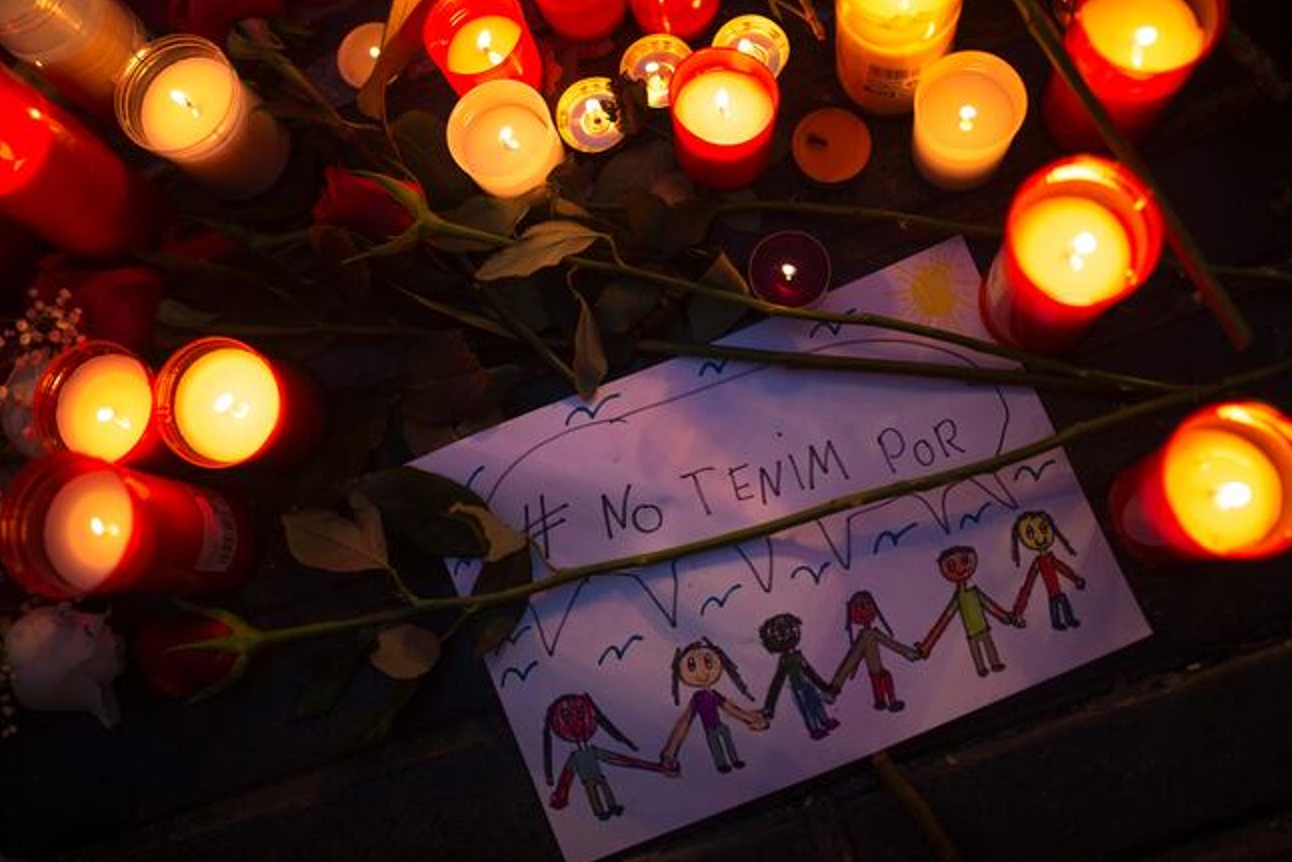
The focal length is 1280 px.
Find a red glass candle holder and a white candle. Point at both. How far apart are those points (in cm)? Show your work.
Red glass candle holder: at (11, 147), depth ~ 50.2 cm
White candle: at (203, 117), depth ~ 53.9 cm
Difference in the image plane ~ 6.7 cm
Depth difference = 53.9 - 50.2 = 3.7 cm
Distance = sqrt(difference in the image plane**2 + depth difference**2) = sqrt(6.7**2 + 3.7**2) = 7.7 cm
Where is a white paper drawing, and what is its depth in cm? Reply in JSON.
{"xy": [795, 595], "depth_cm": 50.3}
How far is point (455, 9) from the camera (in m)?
0.53
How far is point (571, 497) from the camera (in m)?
0.52
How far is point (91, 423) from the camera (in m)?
0.51
